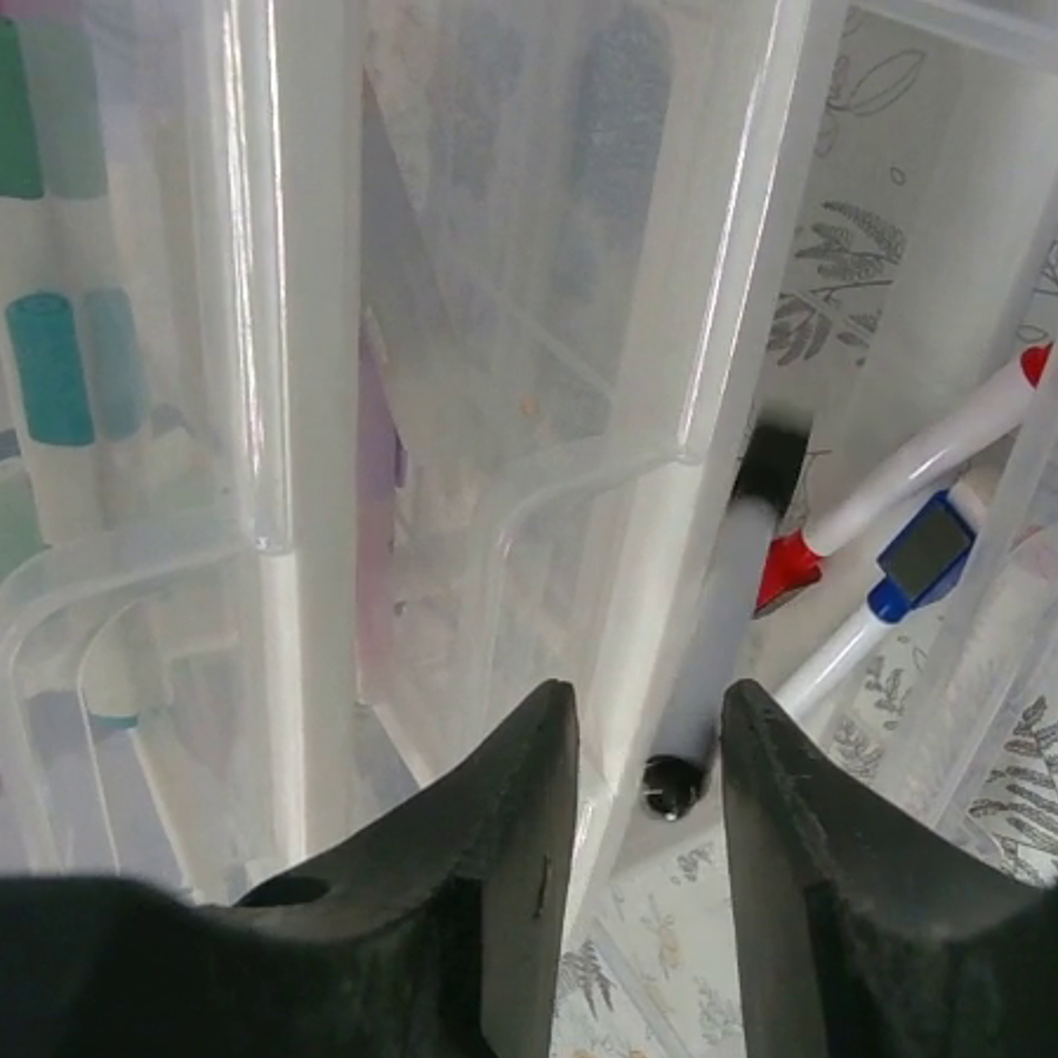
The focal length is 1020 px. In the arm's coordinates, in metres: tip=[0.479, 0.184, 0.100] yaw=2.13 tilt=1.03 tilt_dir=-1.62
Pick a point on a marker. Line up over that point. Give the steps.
Marker: at (993, 411)
Going straight down, the gripper lands at: (1042, 567)
Error right in the picture: about -0.002 m
Error up in the picture: about 0.033 m
Picture right, in the arm's axes = (cos(yaw), sin(yaw)) = (cos(2.13), sin(2.13)) = (-0.531, 0.848)
Picture up, in the arm's axes = (-sin(yaw), cos(yaw)) = (-0.848, -0.531)
Move = error right * picture right + error up * picture up = -0.002 * (-0.531, 0.848) + 0.033 * (-0.848, -0.531) = (-0.027, -0.019) m
New position = tip + move = (0.479, 0.184) + (-0.027, -0.019) = (0.452, 0.165) m
Distance to move = sqrt((-0.027)^2 + (-0.019)^2) = 0.033 m
Lined up before moving (within 0.02 m)? 0.033 >= 0.02, so no
